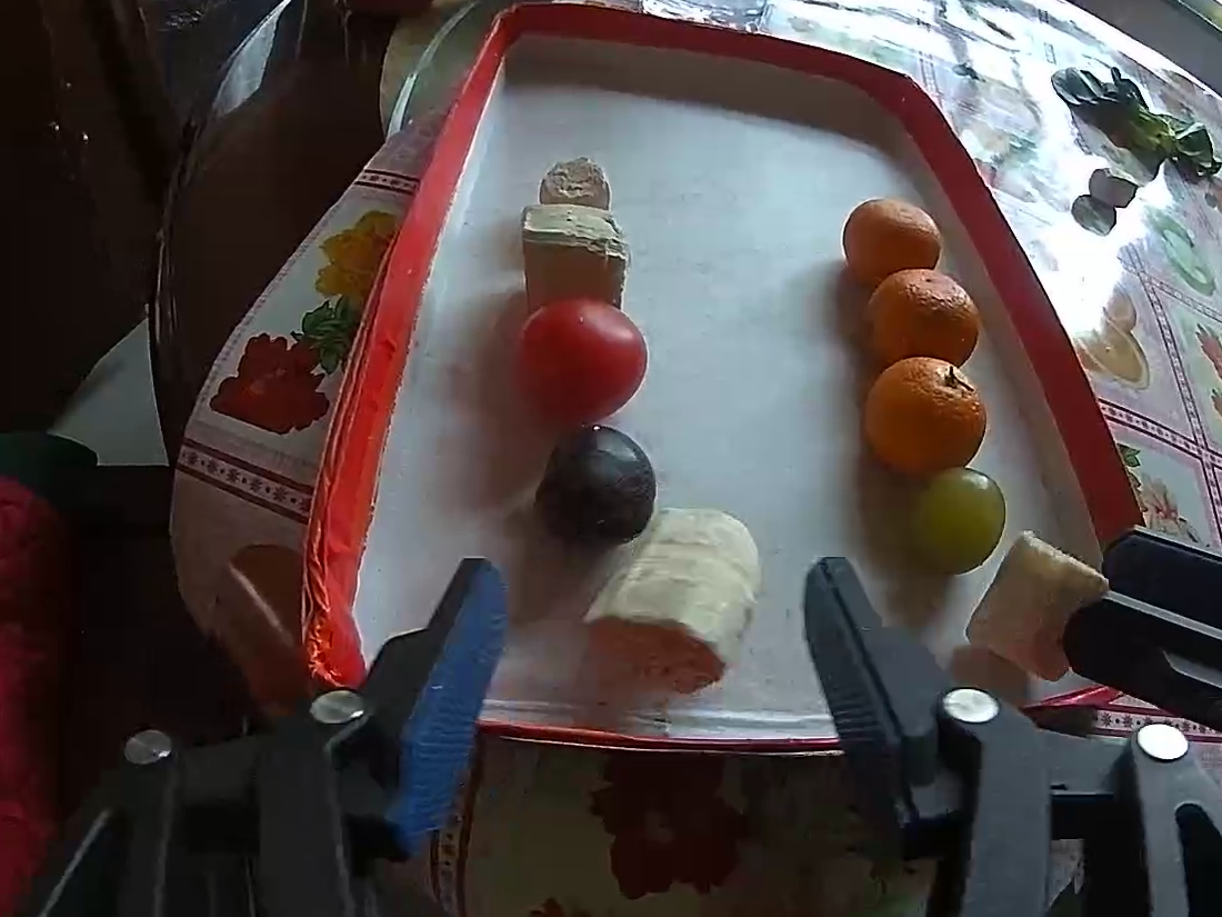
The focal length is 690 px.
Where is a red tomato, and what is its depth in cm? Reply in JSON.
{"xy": [584, 356], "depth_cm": 16.2}
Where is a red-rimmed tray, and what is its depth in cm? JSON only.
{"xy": [739, 150], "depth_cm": 27.7}
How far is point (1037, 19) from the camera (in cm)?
47.9
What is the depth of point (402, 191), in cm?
23.1
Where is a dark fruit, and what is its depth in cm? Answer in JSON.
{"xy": [597, 491], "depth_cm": 14.3}
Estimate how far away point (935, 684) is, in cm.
8.0
